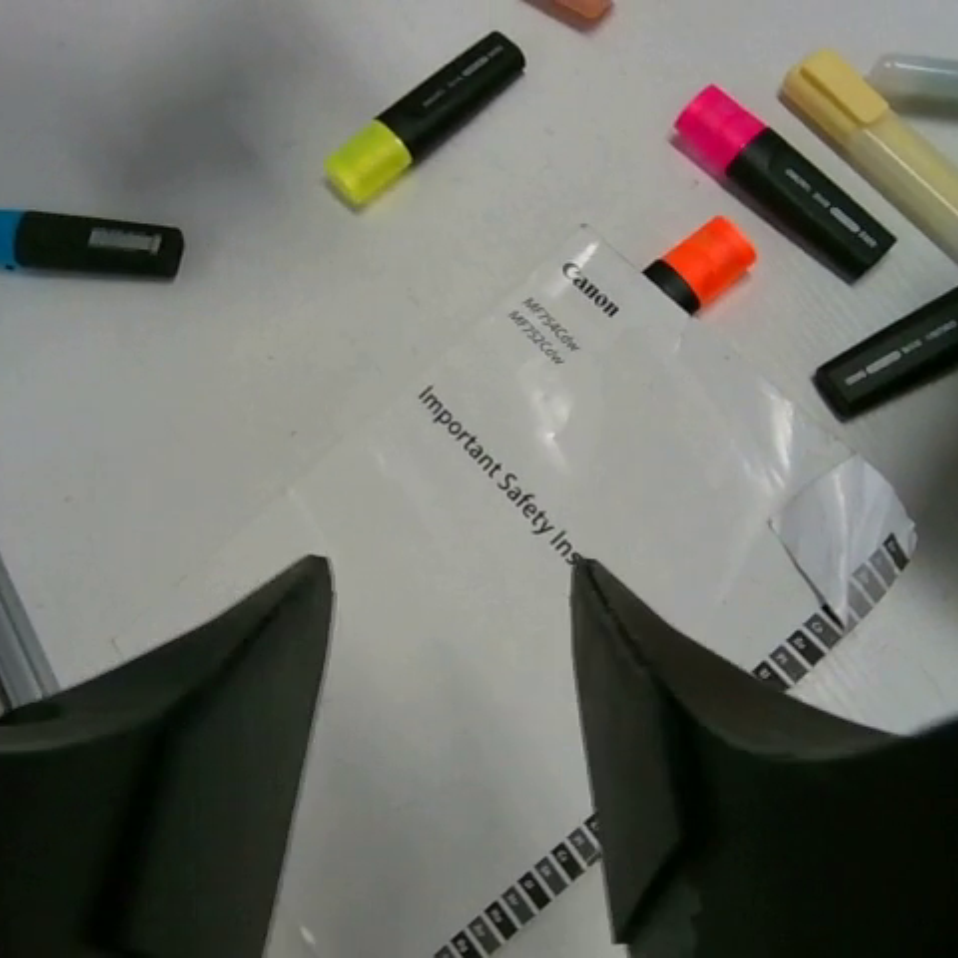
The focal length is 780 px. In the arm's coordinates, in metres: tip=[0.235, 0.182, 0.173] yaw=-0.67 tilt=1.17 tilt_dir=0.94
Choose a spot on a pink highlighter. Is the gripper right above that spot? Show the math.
Pink highlighter: at (733, 144)
Spot straight below the gripper: (500, 645)
Gap right in the image: about 0.098 m
Gap up in the image: about 0.208 m
Image right, in the arm's axes = (cos(yaw), sin(yaw)) = (cos(-0.67), sin(-0.67)) = (0.784, -0.621)
Image up, in the arm's axes = (-sin(yaw), cos(yaw)) = (0.621, 0.784)
Move = gap right * image right + gap up * image up = 0.098 * (0.784, -0.621) + 0.208 * (0.621, 0.784) = (0.206, 0.102) m
New position = tip + move = (0.235, 0.182) + (0.206, 0.102) = (0.441, 0.284) m
Distance to move = sqrt(0.206^2 + 0.102^2) = 0.230 m
Lined up (within 0.02 m)? 0.230 >= 0.02, so no
